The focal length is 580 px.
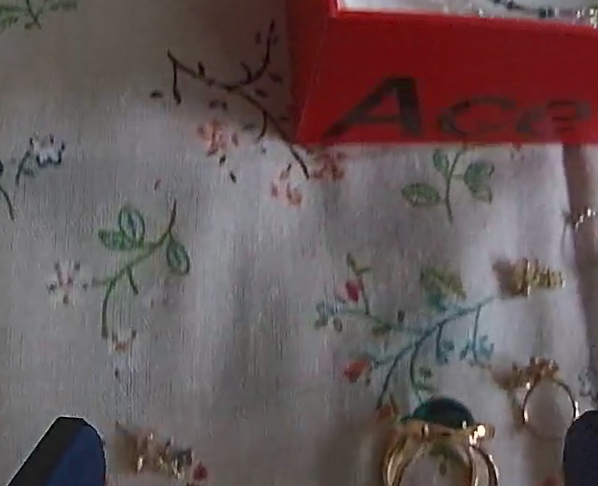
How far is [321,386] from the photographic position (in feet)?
0.511

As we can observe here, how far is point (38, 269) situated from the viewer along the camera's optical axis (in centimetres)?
15.0

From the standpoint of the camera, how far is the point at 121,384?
0.484 feet

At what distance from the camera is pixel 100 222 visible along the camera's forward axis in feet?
0.514

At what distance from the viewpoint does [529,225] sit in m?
0.179

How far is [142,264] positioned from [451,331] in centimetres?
7.6

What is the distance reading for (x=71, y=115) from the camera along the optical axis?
0.162 m

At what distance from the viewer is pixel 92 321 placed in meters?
0.150

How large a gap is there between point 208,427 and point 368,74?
87 millimetres

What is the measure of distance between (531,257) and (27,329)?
129 mm

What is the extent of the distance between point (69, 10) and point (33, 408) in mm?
106

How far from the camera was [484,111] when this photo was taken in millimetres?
167

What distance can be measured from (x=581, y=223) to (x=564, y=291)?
0.022 m

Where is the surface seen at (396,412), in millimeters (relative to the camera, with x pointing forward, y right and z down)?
(155, 23, 40)

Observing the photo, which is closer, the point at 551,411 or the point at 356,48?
the point at 356,48

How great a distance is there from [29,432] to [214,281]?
5.6cm

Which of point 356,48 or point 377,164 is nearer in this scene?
point 356,48

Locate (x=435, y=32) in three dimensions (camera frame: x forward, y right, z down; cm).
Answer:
(13.3, 2.8, -4.3)

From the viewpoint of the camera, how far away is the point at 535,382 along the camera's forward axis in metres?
0.164

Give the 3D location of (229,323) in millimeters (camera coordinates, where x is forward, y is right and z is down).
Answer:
(157, -16, 19)

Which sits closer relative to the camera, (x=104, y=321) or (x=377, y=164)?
(x=104, y=321)
